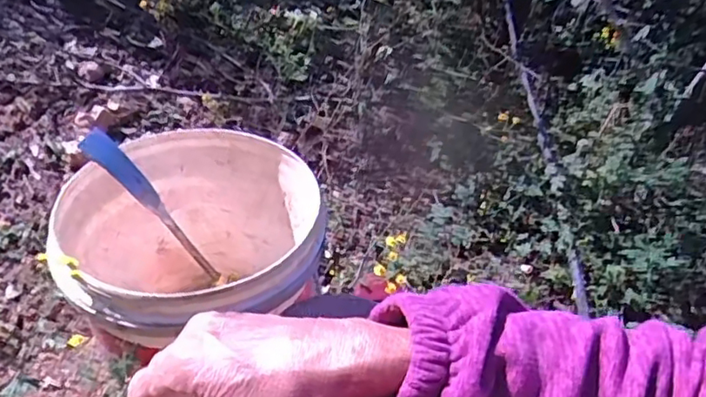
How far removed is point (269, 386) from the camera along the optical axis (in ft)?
1.003

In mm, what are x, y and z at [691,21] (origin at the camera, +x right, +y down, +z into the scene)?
(680, -355, 1244)

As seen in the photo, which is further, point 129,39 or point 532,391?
point 129,39

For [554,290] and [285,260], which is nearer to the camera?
[285,260]

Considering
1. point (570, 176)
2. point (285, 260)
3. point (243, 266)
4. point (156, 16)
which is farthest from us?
point (156, 16)

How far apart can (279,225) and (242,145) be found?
0.115 metres

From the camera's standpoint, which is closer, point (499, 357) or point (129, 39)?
point (499, 357)

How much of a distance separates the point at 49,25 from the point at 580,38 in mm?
1142

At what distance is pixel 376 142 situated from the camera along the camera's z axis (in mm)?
1145

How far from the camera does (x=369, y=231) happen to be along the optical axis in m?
0.995

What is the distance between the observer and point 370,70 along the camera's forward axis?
107.7 centimetres

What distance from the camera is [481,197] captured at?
1.000 metres

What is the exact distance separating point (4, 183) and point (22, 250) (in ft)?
0.453

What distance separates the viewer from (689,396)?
329 millimetres

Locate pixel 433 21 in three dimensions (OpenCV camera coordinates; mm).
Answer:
(135, -298, 1043)

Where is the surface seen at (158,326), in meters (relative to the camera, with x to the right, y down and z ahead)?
(-0.164, 0.107, 0.521)

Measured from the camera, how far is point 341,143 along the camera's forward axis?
3.592 feet

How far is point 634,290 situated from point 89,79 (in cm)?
96.6

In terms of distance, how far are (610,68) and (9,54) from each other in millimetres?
1085

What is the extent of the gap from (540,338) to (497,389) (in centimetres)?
4.2

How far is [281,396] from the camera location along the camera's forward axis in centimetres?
30.6

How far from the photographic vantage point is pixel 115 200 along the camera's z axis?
68.7cm

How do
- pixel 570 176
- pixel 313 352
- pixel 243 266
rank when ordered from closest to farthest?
pixel 313 352 < pixel 243 266 < pixel 570 176
